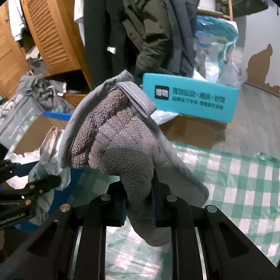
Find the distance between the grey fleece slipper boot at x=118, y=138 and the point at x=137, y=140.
1.3 cm
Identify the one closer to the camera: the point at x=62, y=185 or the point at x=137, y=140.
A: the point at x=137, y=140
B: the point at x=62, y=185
A
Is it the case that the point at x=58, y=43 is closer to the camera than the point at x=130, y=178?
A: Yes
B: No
B
